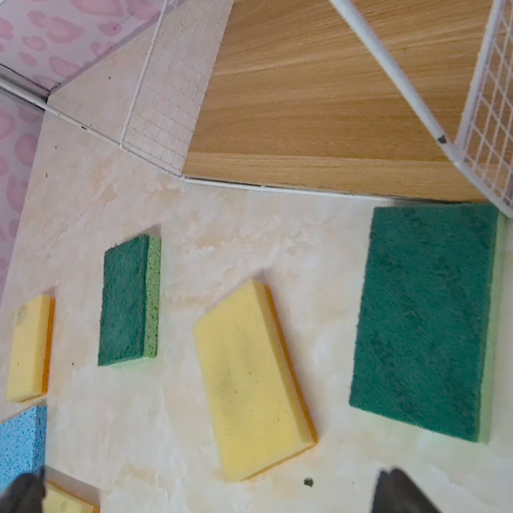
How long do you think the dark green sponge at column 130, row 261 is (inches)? It's about 4.4 inches long.
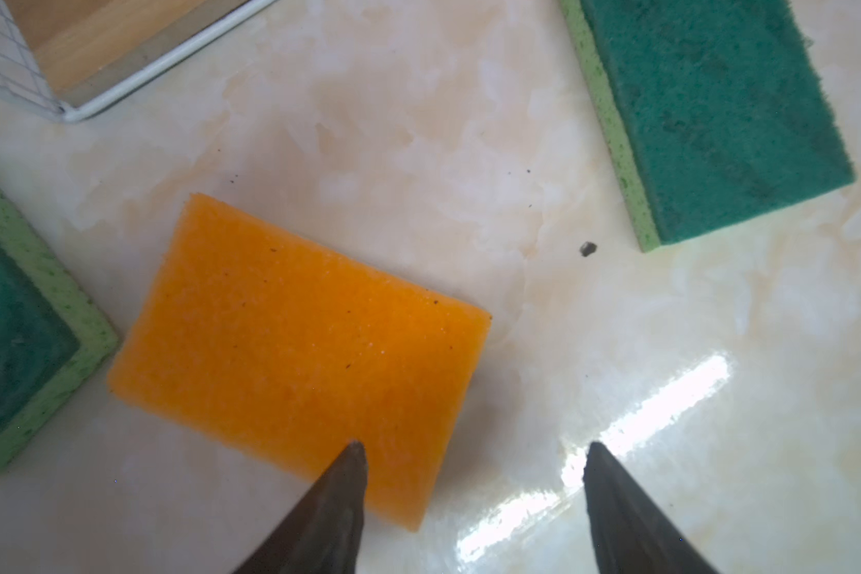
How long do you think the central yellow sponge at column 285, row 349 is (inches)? It's about 4.5 inches long.
